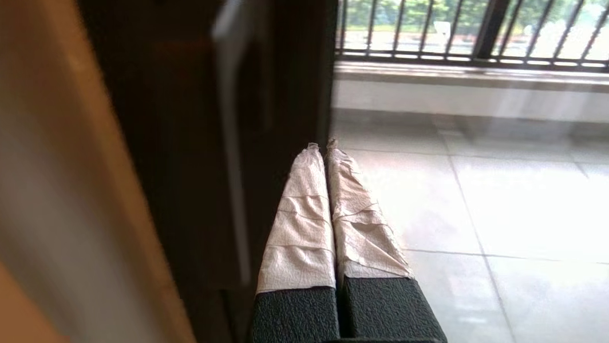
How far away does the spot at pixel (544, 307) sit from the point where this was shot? 120.6 centimetres
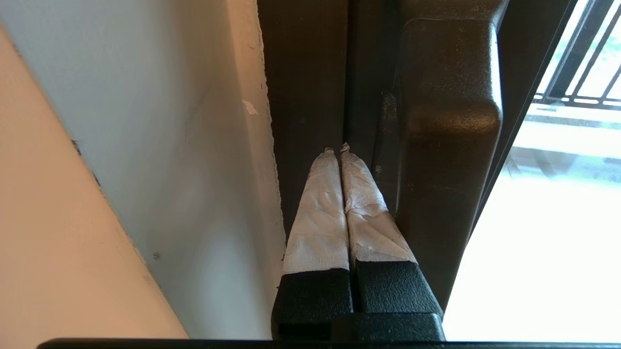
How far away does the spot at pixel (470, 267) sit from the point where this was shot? 120.8 centimetres
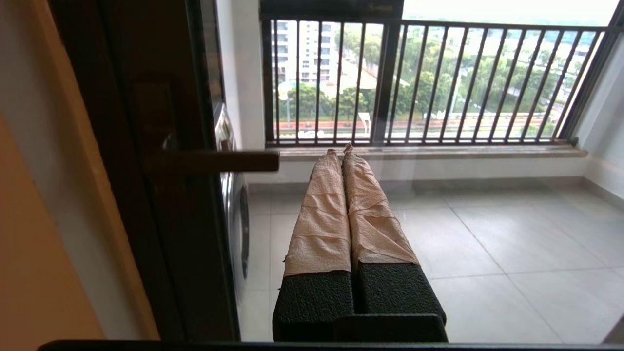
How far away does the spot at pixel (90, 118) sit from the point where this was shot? 22.0 centimetres
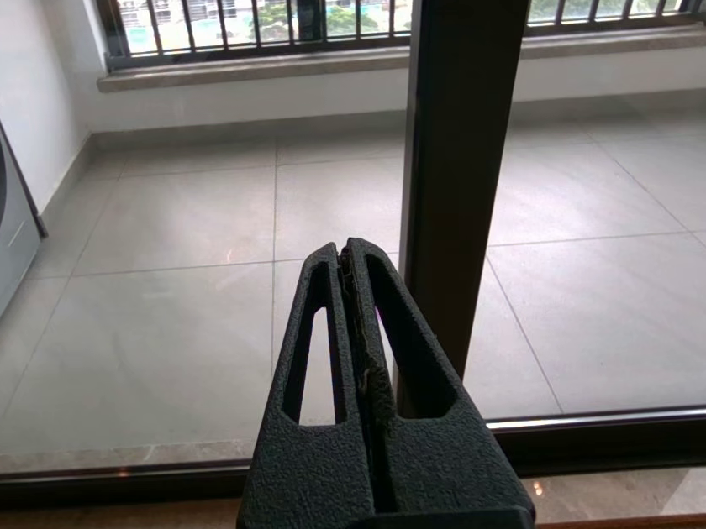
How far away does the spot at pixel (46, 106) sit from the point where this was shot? 162.9 centimetres
